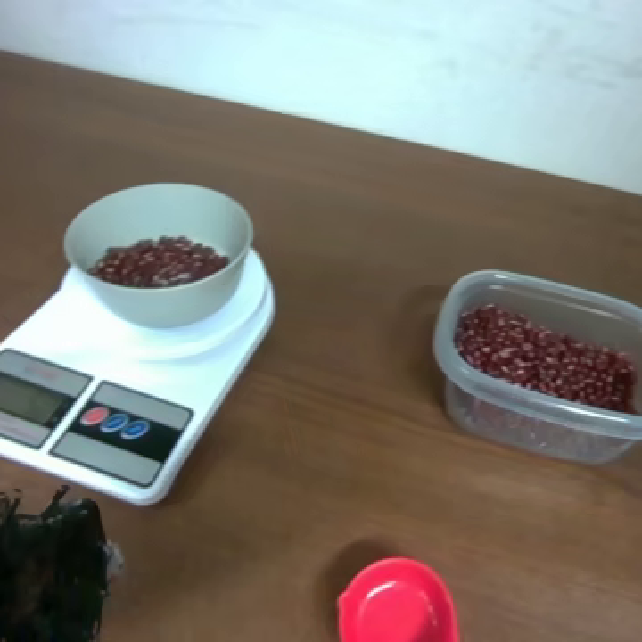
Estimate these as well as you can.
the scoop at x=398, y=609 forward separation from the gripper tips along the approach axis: 0.14 m
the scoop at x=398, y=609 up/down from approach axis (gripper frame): down 0.20 m
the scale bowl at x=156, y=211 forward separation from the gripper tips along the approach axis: 0.36 m
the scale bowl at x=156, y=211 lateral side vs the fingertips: left
